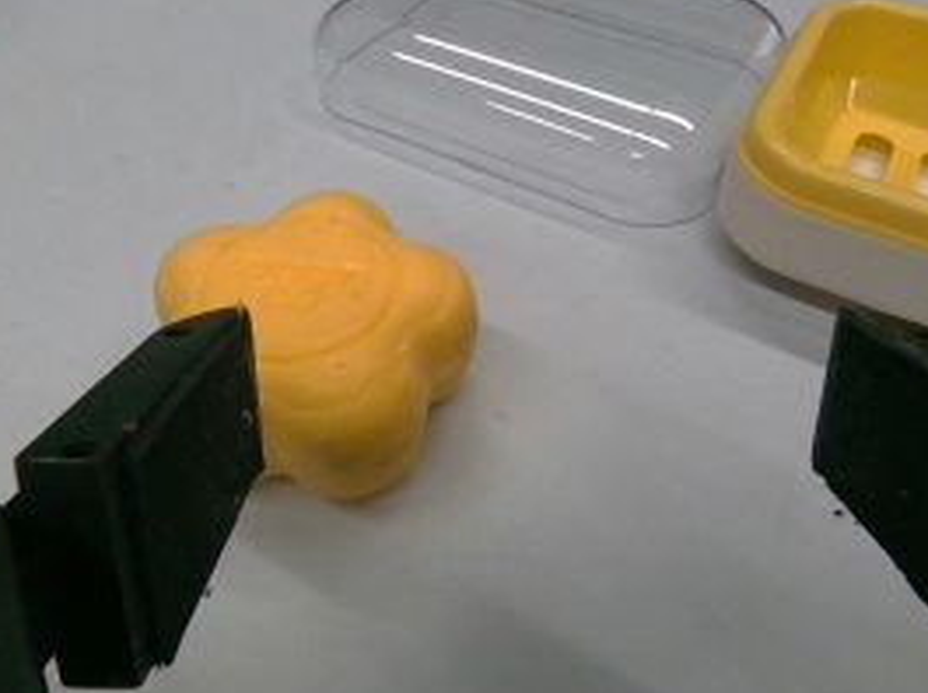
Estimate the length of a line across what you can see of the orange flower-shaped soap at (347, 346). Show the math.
Real size ~ 5.6 cm
Opposite edges: (264, 221), (419, 454)
Size in the image = sqrt((419 - 264)**2 + (454 - 221)**2) = 280 px
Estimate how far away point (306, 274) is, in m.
0.14
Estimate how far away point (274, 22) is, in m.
0.27
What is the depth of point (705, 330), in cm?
17.9
